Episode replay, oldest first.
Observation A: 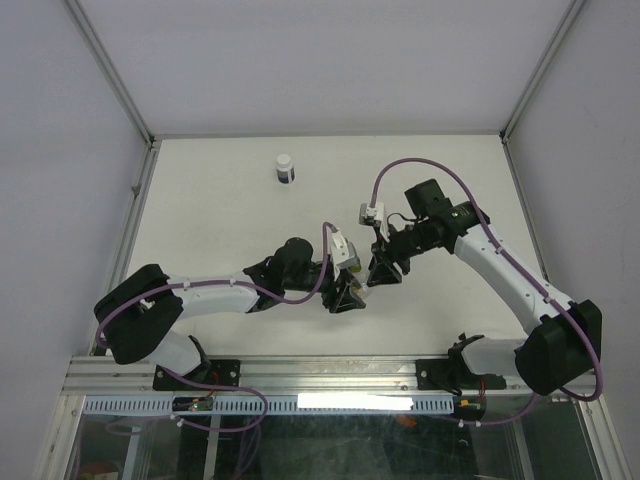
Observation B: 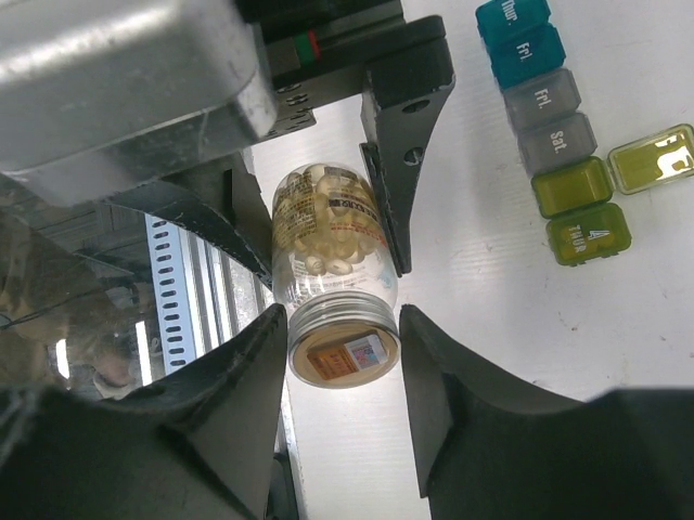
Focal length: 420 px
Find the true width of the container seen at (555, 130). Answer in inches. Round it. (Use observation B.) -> 1 inch.
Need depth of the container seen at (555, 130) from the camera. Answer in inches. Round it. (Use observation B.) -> 10 inches.
